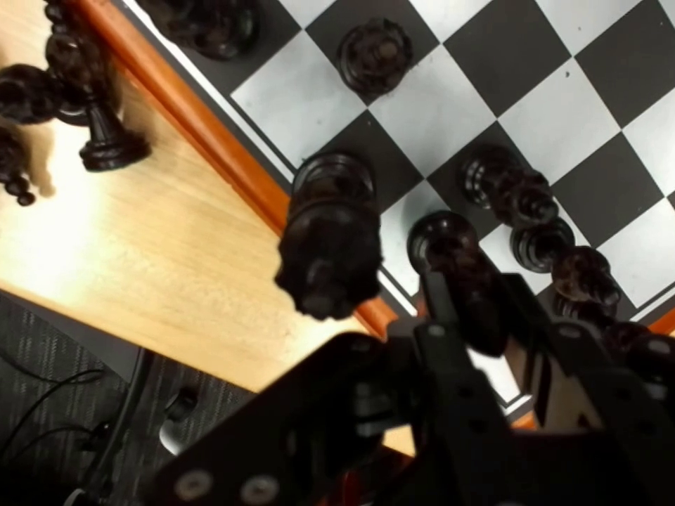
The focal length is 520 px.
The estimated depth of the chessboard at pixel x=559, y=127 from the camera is 22 centimeters.
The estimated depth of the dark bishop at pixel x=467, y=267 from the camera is 18 centimeters.
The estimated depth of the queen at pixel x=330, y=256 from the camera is 12 centimeters.
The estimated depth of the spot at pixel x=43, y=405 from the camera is 146 centimeters.
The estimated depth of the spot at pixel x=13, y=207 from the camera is 26 centimeters.
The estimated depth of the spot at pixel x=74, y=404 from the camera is 145 centimeters.
